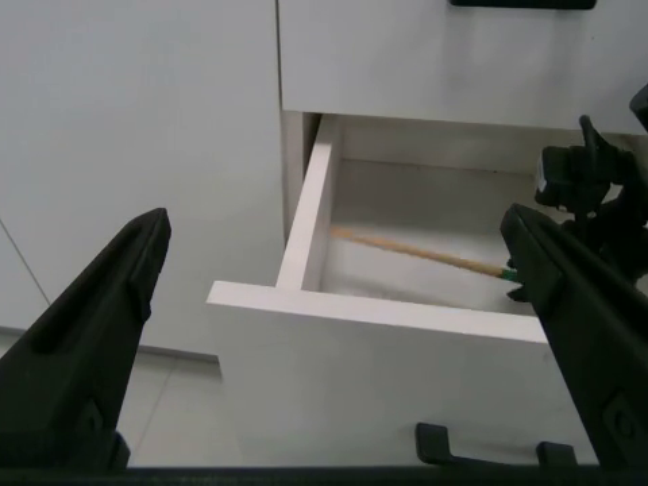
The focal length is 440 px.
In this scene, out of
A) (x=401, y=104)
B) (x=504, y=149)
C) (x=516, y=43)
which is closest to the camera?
(x=516, y=43)

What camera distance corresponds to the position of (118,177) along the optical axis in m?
0.494

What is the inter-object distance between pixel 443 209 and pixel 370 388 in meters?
0.365

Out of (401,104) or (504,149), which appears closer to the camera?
(401,104)

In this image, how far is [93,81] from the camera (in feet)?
1.395

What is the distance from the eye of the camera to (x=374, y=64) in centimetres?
39.0

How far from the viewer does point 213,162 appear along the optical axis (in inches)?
18.47

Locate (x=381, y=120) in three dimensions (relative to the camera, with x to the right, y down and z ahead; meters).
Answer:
(0.080, -0.173, 0.634)

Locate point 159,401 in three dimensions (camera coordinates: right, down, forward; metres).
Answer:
(-0.275, 0.266, 0.726)

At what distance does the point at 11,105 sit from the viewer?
1.485 feet

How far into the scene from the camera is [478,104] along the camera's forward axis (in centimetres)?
40.4

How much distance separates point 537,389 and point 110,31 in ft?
1.451

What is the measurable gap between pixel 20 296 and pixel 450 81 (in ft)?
2.191

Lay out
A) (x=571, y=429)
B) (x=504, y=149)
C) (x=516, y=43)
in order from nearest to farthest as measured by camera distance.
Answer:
(x=571, y=429), (x=516, y=43), (x=504, y=149)

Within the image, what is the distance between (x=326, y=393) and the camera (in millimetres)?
298

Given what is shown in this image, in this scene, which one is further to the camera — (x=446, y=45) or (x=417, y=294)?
(x=417, y=294)

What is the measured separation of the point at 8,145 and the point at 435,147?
54.3 cm

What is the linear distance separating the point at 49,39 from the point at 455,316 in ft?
1.410

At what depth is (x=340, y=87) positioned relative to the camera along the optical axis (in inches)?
15.97

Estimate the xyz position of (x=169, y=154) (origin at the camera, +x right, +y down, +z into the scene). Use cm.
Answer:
(-16.5, -9.4, 46.8)

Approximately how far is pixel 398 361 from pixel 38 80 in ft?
1.426

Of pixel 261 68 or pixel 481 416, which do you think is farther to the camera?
pixel 261 68

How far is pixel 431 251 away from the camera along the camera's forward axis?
544 millimetres
